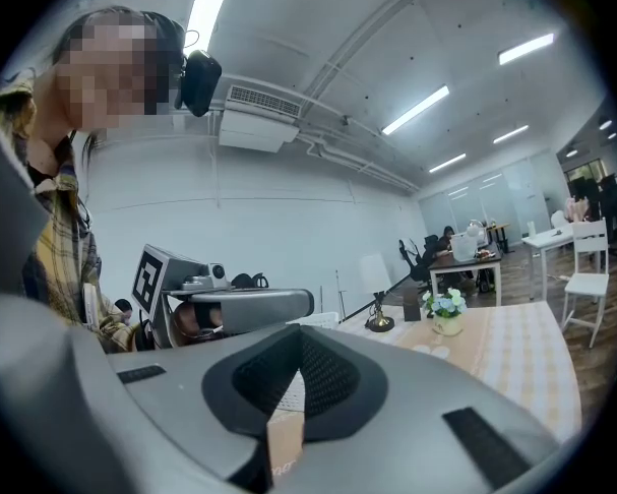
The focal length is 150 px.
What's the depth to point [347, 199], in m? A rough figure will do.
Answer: 2.88 metres
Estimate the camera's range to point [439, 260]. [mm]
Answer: 1635 millimetres
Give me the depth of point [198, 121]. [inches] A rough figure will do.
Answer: 58 inches
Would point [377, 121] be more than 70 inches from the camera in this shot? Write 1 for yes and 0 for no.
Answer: 1
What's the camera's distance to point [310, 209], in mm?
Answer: 2336 millimetres
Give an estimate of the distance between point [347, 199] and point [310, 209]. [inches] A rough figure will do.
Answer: 38 inches
